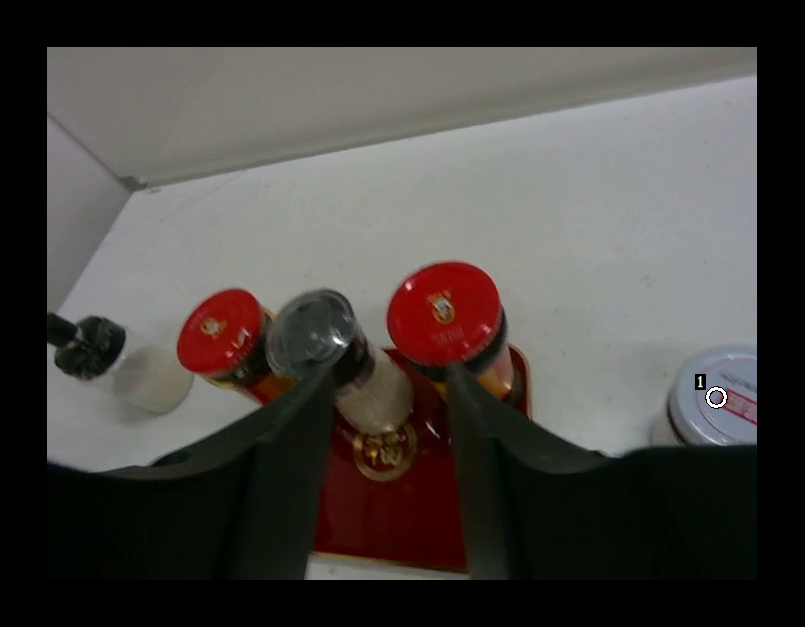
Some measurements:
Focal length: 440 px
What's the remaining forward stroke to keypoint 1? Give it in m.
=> 0.026 meters
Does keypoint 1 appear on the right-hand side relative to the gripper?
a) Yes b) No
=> a) Yes
